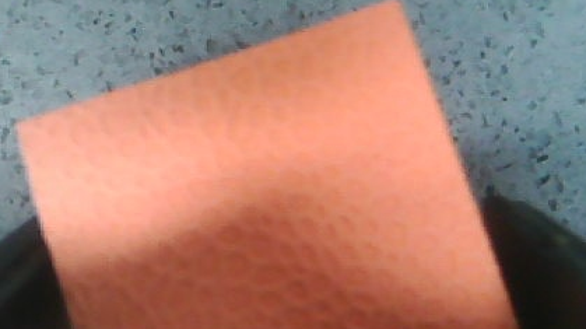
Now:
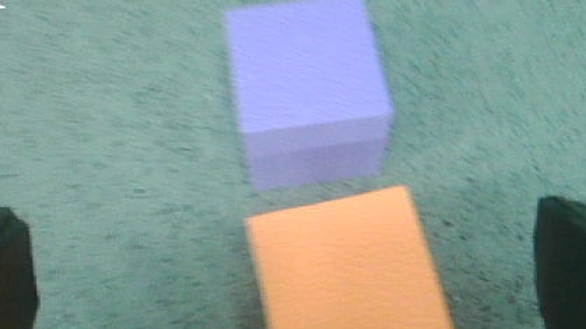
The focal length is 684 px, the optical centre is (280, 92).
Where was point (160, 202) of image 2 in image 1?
out of view
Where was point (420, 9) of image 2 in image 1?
out of view
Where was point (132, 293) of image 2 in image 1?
out of view
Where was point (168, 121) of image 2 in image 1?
out of view
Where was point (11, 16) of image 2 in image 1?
out of view
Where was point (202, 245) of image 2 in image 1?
out of view
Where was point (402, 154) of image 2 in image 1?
out of view
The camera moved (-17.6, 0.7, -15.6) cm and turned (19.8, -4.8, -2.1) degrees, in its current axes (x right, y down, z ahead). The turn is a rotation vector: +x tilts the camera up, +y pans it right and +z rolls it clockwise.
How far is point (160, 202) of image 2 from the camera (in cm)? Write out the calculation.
In image 1: out of view, so can't triangulate
Depth by eye ≈ 32.1 cm
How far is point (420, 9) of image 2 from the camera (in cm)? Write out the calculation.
In image 1: out of view, so can't triangulate
Depth by eye ≈ 37.5 cm
